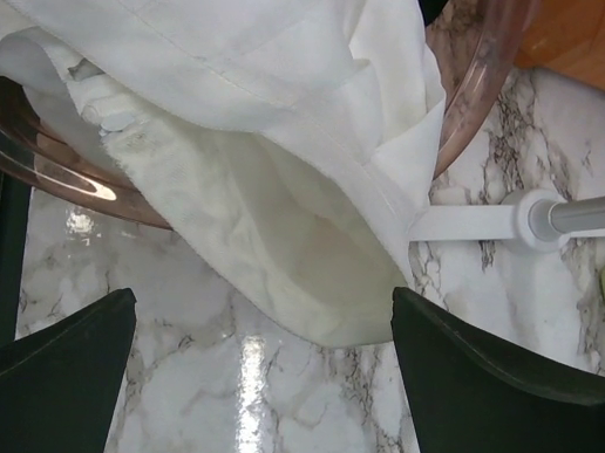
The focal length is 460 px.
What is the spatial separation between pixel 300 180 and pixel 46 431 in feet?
0.36

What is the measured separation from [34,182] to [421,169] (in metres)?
0.21

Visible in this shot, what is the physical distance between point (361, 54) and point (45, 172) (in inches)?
7.58

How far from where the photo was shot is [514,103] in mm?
438

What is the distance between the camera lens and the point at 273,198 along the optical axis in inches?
6.76

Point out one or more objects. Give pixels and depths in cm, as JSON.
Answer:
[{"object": "skirt", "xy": [253, 109], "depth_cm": 16.4}]

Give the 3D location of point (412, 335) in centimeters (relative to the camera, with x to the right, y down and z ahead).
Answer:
(3.0, 3.0, 12.7)

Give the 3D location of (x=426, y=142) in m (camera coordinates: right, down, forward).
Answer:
(0.067, -0.046, 0.256)

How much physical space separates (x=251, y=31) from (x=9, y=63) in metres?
0.10

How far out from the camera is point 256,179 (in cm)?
16.9

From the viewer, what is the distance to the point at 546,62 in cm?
41.2

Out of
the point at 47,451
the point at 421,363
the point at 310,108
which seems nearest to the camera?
the point at 47,451

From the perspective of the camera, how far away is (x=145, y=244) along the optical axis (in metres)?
0.35

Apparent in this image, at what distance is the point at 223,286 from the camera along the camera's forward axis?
36.0 centimetres

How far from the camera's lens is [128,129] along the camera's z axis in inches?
6.09

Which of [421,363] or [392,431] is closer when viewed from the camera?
[421,363]

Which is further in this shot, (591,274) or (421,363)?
(591,274)

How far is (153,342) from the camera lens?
34.3cm
